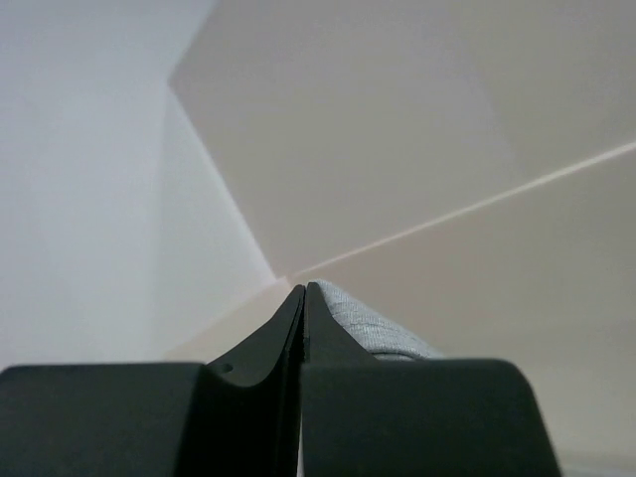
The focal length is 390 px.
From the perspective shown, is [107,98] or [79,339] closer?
[79,339]

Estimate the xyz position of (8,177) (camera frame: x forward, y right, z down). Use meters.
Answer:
(0.705, -0.568, -0.118)

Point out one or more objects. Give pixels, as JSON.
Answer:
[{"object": "grey garment", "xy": [368, 328]}]

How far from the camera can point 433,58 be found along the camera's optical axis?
0.629 meters

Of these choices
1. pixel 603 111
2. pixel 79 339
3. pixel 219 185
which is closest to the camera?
pixel 603 111

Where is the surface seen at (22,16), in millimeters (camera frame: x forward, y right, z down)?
(756, -581, -441)

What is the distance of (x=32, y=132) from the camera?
74.2cm

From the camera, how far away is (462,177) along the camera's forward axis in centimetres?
67.4

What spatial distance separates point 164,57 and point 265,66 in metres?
0.296

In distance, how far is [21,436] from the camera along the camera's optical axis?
1.20 inches

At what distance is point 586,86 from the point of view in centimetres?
51.6

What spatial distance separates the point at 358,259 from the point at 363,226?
0.266 ft

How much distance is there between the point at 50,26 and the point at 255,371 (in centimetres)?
100.6

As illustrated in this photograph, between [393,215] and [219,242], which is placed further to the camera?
[219,242]

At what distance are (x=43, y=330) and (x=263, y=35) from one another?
2.335ft

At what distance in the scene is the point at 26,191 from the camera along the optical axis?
0.719m

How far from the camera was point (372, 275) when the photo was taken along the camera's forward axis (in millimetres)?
870

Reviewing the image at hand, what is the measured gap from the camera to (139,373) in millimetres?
34
